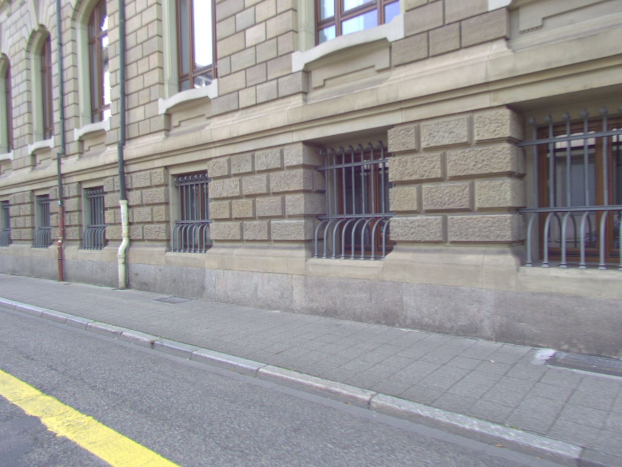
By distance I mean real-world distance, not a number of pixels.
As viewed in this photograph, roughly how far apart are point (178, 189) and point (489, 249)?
23.0 ft

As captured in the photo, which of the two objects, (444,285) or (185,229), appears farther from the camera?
(185,229)

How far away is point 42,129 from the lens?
51.1ft

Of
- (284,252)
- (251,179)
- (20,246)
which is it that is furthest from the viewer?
(20,246)

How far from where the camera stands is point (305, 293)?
7.18m

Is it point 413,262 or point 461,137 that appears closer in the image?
point 461,137

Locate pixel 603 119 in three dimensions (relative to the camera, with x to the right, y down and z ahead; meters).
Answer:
(3.37, -1.28, 5.08)

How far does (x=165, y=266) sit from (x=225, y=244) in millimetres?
1893

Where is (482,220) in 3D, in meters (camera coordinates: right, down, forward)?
(2.03, -0.15, 5.32)

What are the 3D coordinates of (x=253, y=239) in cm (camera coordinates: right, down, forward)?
(-99, 10, 811)

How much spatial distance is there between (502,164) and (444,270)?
139 cm

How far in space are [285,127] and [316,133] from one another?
0.66m

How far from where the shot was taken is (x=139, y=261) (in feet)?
34.9

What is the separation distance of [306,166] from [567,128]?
3.74 metres

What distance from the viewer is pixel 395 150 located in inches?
275

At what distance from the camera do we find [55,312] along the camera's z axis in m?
8.79

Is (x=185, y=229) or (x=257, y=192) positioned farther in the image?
(x=185, y=229)

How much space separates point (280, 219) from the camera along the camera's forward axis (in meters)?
7.72

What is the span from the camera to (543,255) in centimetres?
555

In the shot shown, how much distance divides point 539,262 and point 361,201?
3715mm

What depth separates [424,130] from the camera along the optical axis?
19.1 feet

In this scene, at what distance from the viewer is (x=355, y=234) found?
8.12 m

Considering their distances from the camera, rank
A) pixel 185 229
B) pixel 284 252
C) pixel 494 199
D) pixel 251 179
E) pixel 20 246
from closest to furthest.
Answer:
pixel 494 199 < pixel 284 252 < pixel 251 179 < pixel 185 229 < pixel 20 246
